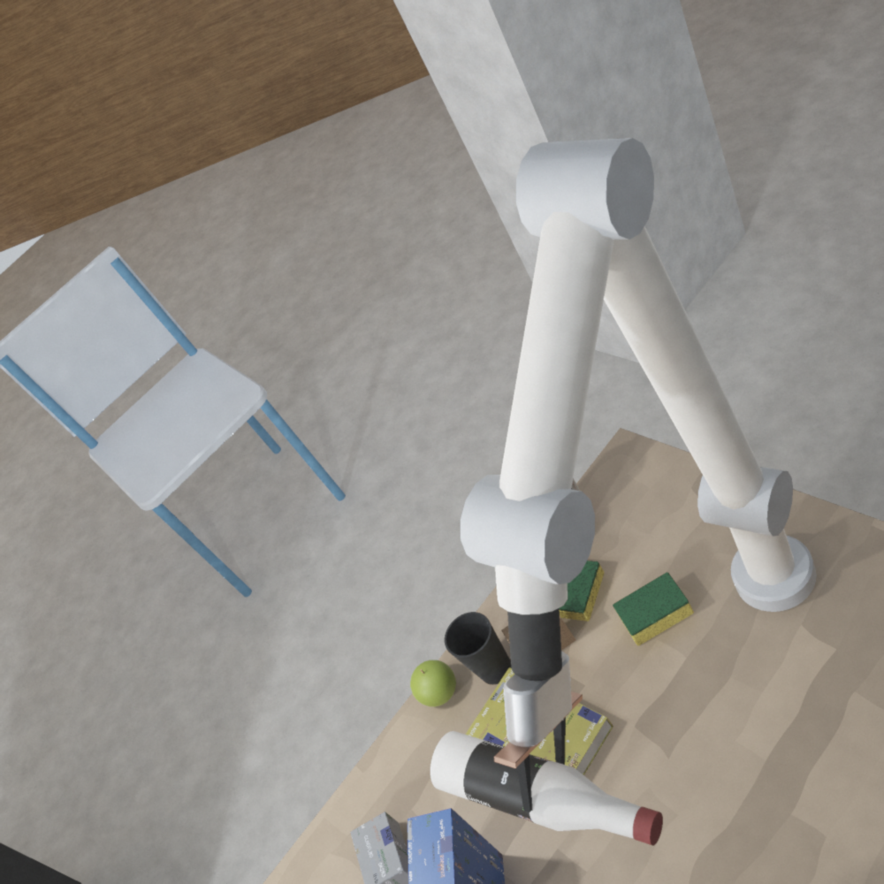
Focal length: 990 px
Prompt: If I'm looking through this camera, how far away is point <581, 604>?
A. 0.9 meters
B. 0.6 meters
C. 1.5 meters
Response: C

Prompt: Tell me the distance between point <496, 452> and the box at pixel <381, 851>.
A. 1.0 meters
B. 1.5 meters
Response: B

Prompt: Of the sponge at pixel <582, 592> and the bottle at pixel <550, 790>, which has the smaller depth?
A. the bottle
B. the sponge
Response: A

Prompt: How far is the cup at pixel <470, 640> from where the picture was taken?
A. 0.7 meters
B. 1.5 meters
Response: B

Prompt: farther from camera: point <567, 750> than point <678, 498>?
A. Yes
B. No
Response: B

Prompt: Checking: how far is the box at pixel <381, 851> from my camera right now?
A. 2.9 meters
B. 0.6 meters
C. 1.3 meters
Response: C

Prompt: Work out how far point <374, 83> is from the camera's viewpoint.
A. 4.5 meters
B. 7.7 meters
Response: A

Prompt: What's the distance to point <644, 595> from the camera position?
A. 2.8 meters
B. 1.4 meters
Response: B

